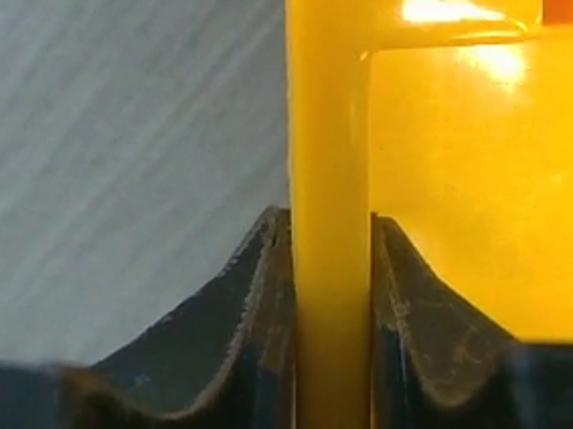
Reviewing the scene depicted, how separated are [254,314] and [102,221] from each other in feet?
0.572

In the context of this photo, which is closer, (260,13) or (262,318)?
(262,318)

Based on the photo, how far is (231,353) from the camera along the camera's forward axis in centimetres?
7.9

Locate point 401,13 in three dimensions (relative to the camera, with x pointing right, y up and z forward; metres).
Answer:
(0.015, 0.026, 0.098)

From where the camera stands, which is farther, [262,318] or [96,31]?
[96,31]

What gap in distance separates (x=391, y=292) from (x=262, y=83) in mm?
137

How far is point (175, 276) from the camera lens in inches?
10.04

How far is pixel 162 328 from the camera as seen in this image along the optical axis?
8.8cm

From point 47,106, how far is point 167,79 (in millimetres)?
41

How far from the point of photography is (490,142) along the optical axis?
6.85 inches

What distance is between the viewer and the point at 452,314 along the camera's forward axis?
89mm

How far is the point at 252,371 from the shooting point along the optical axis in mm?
76

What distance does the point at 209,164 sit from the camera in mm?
238

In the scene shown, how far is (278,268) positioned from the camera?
0.108m

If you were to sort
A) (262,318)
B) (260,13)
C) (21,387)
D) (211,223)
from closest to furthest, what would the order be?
(21,387) < (262,318) < (260,13) < (211,223)

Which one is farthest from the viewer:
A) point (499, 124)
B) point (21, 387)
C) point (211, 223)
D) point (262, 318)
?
point (211, 223)

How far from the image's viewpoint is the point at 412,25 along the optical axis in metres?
0.099

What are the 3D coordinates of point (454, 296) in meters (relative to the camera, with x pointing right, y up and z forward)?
(0.020, -0.009, 0.094)

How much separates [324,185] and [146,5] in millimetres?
141

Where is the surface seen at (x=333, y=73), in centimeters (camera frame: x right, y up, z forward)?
(0.6, 1.8, 10.1)

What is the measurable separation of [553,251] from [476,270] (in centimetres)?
1.8

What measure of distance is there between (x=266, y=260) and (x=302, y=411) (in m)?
0.022

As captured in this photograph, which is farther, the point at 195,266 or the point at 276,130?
the point at 195,266
